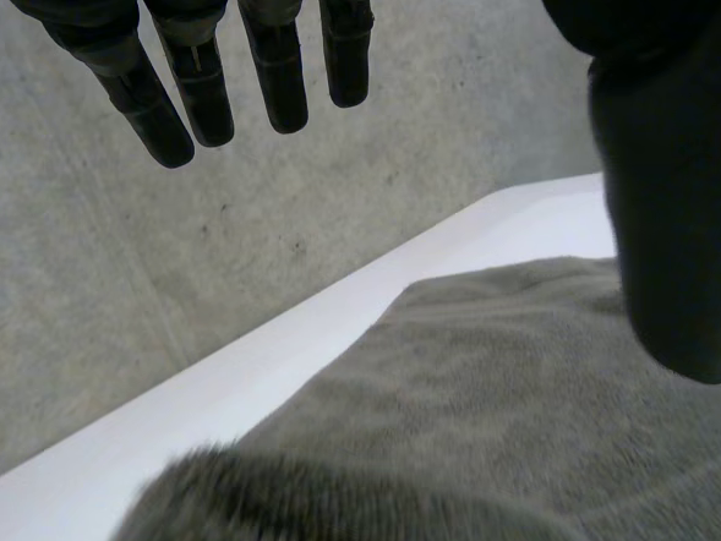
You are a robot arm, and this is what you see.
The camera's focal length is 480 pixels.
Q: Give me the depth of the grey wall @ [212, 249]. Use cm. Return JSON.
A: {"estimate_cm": 63.5}
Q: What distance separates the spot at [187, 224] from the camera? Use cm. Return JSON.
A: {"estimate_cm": 61.7}
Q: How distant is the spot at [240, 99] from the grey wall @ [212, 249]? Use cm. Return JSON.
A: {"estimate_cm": 20.7}
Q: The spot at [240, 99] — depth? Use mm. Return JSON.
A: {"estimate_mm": 653}
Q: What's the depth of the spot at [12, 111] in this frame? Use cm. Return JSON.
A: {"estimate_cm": 51.2}
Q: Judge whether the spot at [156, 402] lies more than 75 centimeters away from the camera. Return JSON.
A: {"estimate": false}
